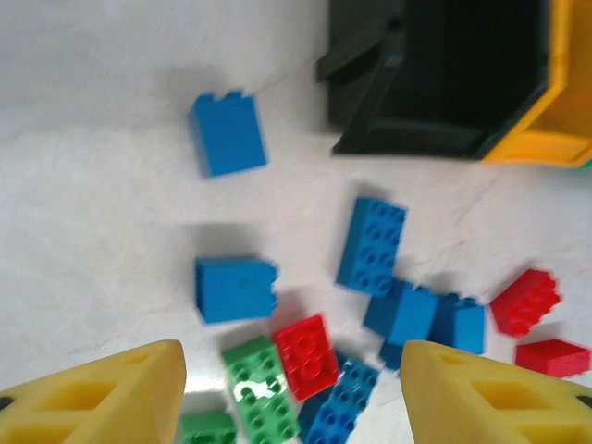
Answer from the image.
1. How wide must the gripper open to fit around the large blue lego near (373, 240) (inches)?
Roughly 1.4 inches.
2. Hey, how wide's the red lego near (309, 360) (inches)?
About 1.3 inches.
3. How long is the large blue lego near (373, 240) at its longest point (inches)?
Approximately 2.4 inches.
